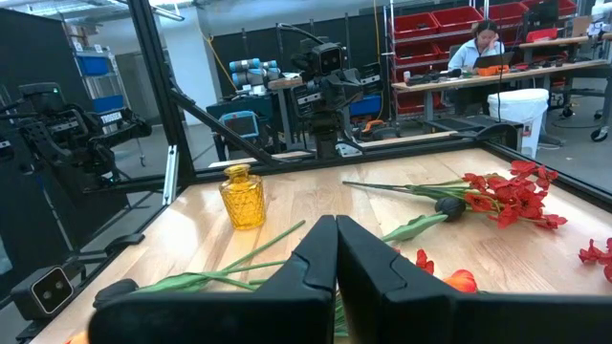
How far ahead of the fingertips, along the approach axis, is the orange bloom seen at x=457, y=278, in millimeters?
Answer:
144 millimeters
Is the yellow vase beyond where the jaws end up after a 520 millimeters advance along their pointing direction? True or false?
Answer:
false
how much to move the arm left or right and up or down so it lines up with the green stem seen at x=288, y=232
In millimeters, please.
Answer:
42 millimeters left, 202 millimeters down
How far left/right must the TCP travel to sit in line with the orange bloom seen at x=457, y=278, in millimeters?
Answer:
132 millimeters right
How far is the yellow vase laterally from where the fingertips are, in millimeters?
Answer:
118 millimeters left
Would the green stem seen at x=288, y=232 remain out ahead of the end effector after it moves 760 millimeters forward? True or false?
Answer:
false
